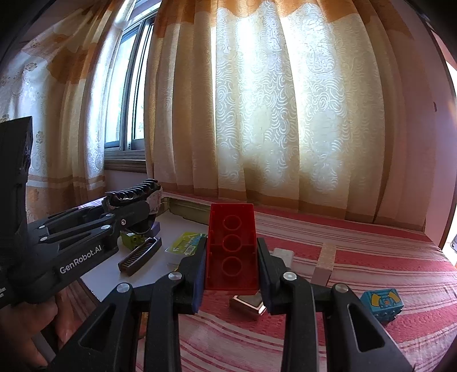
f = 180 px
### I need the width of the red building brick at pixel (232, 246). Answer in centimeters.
3.1 centimeters

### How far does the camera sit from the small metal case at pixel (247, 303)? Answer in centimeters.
17.3 centimeters

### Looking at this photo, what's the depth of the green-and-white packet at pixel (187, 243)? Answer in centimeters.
26.1 centimeters

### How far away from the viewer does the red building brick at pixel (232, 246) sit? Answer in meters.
0.108 meters

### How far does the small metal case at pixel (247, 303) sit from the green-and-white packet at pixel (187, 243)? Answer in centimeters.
13.3 centimeters

